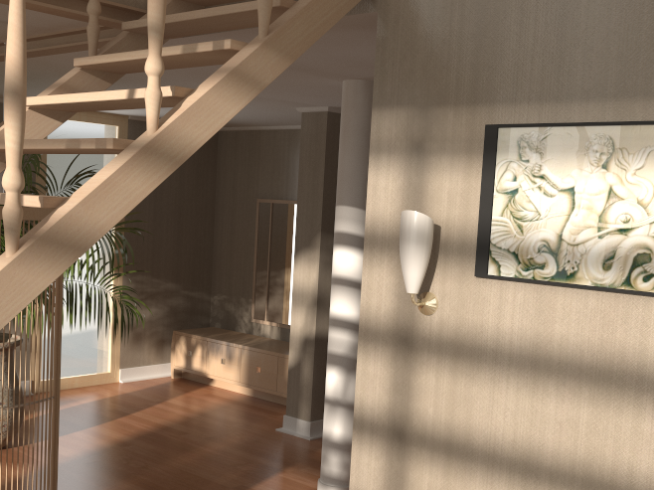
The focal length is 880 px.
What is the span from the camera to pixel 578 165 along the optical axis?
8.68 ft

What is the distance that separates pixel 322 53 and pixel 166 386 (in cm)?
462

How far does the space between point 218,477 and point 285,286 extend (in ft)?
9.46

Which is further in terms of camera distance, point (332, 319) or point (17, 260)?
point (332, 319)

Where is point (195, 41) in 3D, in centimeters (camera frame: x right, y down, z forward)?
(-58, -90, 393)

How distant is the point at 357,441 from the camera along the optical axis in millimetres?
3213

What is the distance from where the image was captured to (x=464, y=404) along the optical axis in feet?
9.56

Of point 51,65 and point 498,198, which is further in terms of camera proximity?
point 51,65

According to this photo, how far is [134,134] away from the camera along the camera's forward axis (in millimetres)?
7903

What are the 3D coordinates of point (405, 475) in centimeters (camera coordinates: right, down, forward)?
(27, 81, 307)

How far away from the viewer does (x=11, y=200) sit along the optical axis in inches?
85.2

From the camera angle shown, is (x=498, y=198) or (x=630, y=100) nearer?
(x=630, y=100)

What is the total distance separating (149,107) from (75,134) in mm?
5279

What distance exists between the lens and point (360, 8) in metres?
3.21

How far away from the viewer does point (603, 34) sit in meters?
2.62

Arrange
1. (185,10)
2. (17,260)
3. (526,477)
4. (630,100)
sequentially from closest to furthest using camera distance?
(17,260) < (630,100) < (526,477) < (185,10)

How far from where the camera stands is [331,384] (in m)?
4.96

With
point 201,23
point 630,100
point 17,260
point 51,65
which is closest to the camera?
point 17,260

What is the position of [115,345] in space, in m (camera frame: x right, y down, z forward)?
(-1.91, 0.91, 7.89)

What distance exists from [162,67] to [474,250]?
115 centimetres

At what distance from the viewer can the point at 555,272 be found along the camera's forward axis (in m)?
2.69

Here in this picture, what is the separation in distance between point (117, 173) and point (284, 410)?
5.09m

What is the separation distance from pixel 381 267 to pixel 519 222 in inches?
22.5
